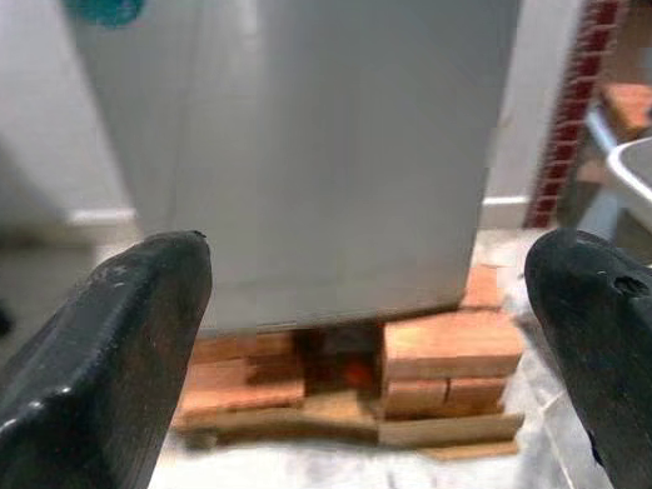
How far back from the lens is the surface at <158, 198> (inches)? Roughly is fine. 24in
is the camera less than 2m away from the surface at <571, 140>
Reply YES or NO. YES
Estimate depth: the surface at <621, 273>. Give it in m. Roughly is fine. 0.08m
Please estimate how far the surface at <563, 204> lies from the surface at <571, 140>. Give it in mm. 196mm
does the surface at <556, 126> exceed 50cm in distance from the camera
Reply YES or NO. YES
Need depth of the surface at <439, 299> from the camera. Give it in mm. 819mm
